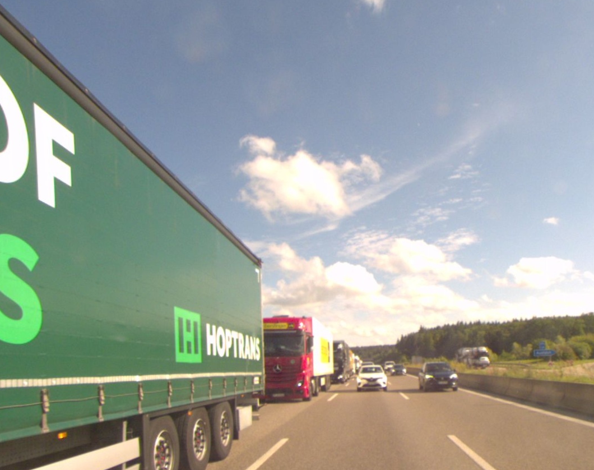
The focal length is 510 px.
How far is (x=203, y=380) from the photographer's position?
7335mm

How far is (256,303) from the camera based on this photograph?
36.7 feet

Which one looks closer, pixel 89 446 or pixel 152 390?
pixel 89 446

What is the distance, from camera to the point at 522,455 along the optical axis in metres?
7.95

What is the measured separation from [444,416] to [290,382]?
8.52 m

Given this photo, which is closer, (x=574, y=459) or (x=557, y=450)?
(x=574, y=459)

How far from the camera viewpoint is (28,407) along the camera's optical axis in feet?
12.3

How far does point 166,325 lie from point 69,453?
181 cm

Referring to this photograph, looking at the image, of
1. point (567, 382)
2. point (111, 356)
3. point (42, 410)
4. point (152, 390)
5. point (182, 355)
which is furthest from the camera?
point (567, 382)

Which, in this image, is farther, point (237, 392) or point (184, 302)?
point (237, 392)

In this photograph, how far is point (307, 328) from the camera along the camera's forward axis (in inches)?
889

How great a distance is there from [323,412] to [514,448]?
9.30 meters

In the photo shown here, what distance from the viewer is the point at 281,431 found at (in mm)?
12552

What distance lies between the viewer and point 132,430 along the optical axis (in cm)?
509

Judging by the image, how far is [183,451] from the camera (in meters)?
6.56

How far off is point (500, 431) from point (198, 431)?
7.45 meters

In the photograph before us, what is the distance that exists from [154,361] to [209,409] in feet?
6.18

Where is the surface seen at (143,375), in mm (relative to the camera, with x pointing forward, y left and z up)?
(5511, 1629, -1485)

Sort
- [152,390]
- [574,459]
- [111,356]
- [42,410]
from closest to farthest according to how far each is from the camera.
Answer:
[42,410], [111,356], [152,390], [574,459]

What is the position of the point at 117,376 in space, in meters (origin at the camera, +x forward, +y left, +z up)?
(4.95, 1.70, -1.34)

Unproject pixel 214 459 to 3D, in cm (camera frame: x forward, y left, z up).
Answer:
(780, 134, -350)

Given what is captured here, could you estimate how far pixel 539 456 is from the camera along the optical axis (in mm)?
7764

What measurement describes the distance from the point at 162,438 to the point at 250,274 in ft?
17.3
